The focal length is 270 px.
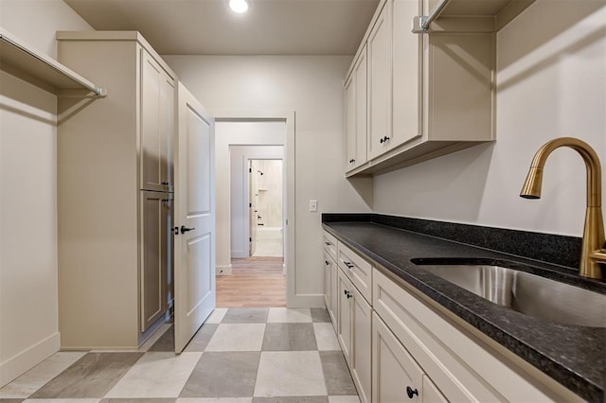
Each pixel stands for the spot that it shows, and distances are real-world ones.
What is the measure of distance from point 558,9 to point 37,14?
286cm

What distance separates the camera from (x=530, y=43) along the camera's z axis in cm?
105

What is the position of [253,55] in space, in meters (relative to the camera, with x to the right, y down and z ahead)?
(-0.51, -1.51, 2.79)

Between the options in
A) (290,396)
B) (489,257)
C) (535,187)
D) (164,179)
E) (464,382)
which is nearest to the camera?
(464,382)

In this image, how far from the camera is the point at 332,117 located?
2.82 m

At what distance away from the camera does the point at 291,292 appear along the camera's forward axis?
2.78 metres

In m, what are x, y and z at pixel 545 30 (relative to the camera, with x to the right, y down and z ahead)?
(0.89, -0.62, 0.99)

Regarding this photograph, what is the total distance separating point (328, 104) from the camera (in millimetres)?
2816

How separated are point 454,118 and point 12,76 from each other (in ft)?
8.02

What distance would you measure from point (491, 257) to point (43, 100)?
275 cm

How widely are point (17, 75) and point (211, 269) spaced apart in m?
1.97

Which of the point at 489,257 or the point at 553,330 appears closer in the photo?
the point at 553,330

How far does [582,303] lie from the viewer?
2.41 feet

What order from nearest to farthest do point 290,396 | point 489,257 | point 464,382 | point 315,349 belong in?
point 464,382, point 489,257, point 290,396, point 315,349

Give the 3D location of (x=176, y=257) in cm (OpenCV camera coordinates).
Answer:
(-91, 41, 195)

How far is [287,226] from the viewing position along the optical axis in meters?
2.79

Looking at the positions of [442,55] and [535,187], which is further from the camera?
[442,55]

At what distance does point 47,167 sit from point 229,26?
1768 millimetres

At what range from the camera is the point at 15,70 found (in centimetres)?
161

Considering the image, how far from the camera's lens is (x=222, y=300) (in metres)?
3.05

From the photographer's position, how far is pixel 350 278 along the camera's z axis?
1.55m

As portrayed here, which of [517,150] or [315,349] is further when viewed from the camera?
[315,349]

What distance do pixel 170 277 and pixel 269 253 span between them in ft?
10.9
